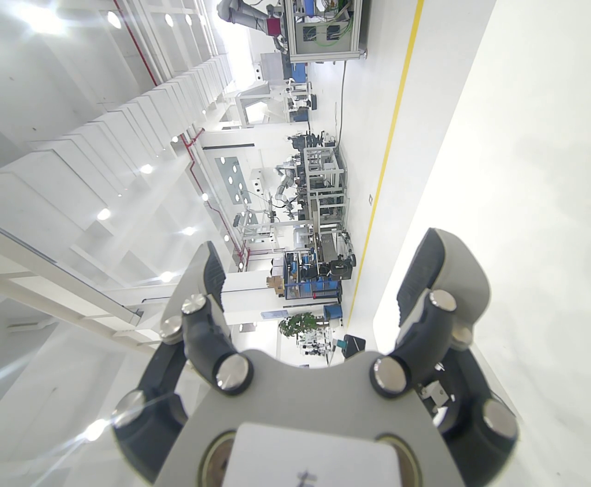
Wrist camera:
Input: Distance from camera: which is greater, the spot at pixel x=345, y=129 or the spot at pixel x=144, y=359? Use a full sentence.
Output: Ranking the spot at pixel x=345, y=129 and the spot at pixel x=144, y=359 by depth, the farther comes out as the spot at pixel x=144, y=359.
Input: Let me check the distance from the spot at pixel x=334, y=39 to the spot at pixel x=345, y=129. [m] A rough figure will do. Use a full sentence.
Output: Between the spot at pixel x=334, y=39 and the spot at pixel x=345, y=129, the distance is 1.6 meters.
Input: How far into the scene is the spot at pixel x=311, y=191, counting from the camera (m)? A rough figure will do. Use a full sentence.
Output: Relative to the camera, the spot at pixel x=311, y=191 sits at a depth of 4.2 meters.
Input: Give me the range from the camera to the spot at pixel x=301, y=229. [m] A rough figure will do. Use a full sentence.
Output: Looking through the camera, the spot at pixel x=301, y=229 is about 5.0 meters away.
